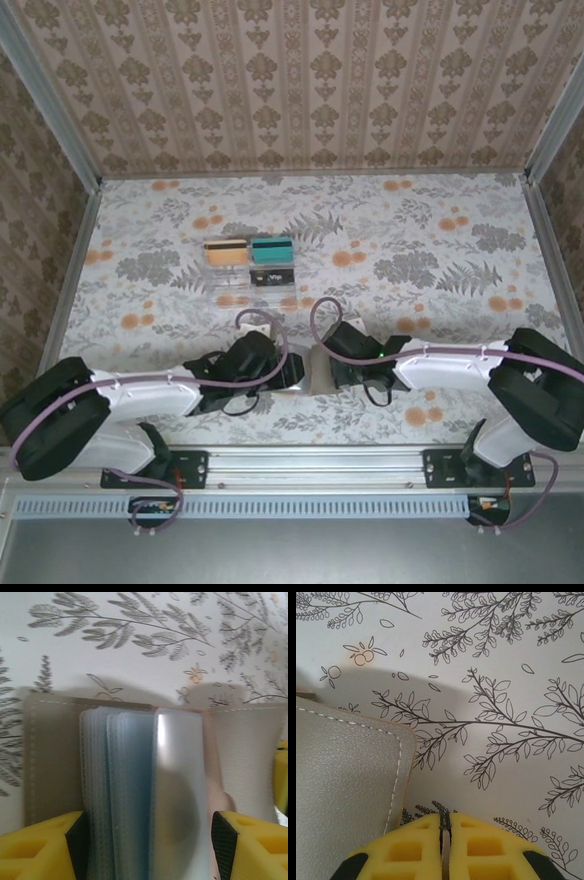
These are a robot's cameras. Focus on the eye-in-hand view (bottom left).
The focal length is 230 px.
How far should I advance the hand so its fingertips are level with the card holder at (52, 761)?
1.3cm
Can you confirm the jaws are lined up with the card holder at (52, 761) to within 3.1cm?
No
